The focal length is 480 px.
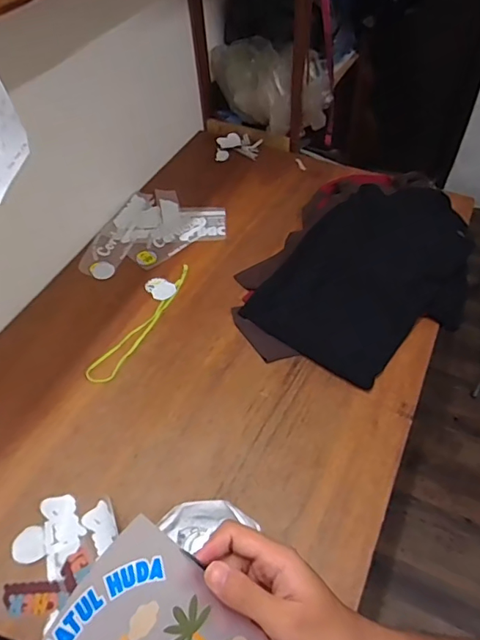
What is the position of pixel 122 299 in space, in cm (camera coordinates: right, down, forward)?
(-28.1, -4.7, 117.7)

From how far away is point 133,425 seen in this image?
94.3cm

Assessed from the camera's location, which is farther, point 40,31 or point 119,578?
point 40,31

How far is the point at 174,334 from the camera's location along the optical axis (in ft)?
3.624

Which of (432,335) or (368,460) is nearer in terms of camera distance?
(368,460)

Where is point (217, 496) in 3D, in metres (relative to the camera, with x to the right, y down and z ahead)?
(-0.040, 0.319, 0.848)

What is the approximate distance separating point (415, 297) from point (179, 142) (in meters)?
0.915

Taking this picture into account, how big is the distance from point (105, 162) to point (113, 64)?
24.4 centimetres

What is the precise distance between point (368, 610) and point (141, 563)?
1428 millimetres

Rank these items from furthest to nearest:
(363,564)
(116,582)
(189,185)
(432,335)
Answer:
(189,185)
(432,335)
(363,564)
(116,582)

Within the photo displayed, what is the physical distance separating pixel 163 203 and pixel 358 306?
2.181 ft

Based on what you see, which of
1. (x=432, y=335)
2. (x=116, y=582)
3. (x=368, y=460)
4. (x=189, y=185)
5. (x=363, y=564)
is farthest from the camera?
(x=189, y=185)

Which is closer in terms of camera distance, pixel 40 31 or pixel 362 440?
pixel 362 440

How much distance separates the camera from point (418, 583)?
57.78 inches

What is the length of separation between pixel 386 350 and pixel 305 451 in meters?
0.307

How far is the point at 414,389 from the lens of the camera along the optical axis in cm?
98.1

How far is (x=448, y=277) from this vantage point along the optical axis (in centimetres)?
108.8

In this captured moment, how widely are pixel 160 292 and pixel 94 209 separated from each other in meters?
0.348

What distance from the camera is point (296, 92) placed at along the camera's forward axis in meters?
1.462

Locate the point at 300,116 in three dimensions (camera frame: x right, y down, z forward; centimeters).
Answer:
(18.7, -62.0, 151.4)

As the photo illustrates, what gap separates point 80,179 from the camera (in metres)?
1.316

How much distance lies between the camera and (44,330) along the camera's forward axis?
1120 millimetres

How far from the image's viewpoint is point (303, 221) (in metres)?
1.359
